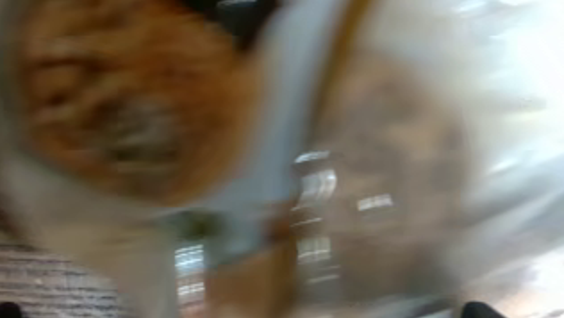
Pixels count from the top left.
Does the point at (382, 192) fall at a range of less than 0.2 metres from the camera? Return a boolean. True
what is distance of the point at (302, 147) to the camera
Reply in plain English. The camera is separated from the point at (302, 147) by 0.100 metres.
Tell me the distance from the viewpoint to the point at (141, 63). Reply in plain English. Along the camera's viewing axis, the point at (141, 63) is 0.087 metres out.
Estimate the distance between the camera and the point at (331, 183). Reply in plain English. The depth of the point at (331, 183) is 0.104 metres.
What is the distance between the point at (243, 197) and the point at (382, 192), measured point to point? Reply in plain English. The direct distance between the point at (243, 197) and the point at (382, 192) works out to 0.026 metres.
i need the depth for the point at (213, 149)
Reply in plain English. The point at (213, 149) has a depth from the camera of 0.095 metres.
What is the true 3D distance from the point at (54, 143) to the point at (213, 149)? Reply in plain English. The segment joining the point at (54, 143) and the point at (213, 149) has a length of 0.026 metres.
